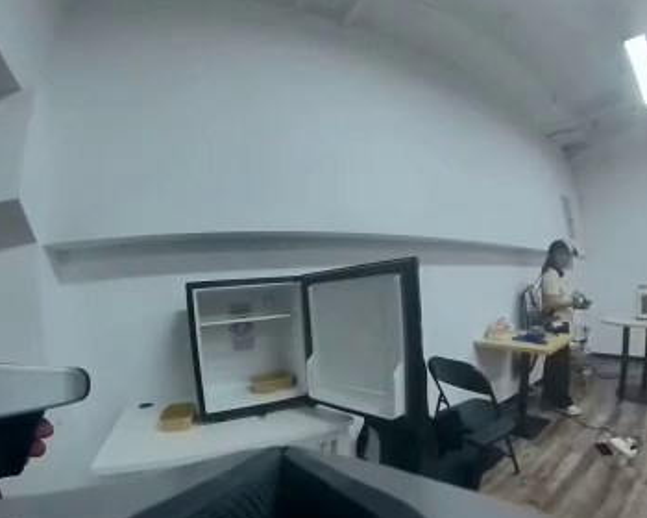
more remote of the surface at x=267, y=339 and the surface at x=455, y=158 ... The surface at x=455, y=158.
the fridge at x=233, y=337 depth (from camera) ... 105 cm.
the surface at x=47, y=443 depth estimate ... 63 cm.
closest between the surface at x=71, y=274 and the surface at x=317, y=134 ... The surface at x=71, y=274.
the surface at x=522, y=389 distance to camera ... 195 cm.
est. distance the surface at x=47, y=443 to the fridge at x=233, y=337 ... 92 cm.
